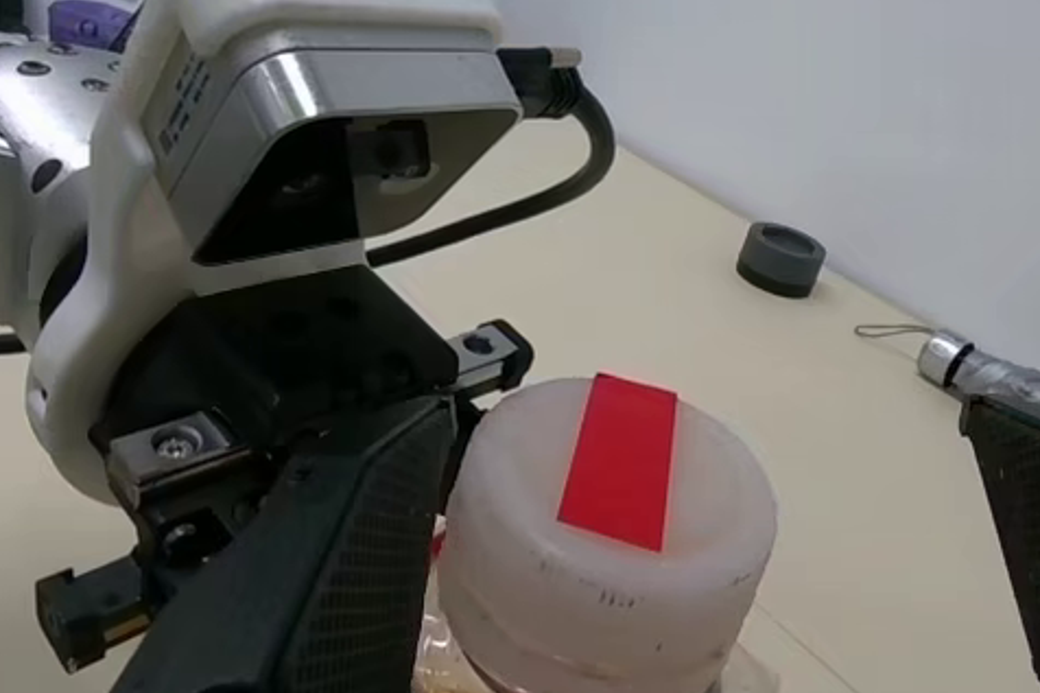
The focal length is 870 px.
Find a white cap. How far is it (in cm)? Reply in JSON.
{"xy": [597, 630], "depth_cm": 10.1}
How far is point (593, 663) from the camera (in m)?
0.10
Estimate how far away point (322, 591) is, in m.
0.07
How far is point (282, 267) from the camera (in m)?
0.15
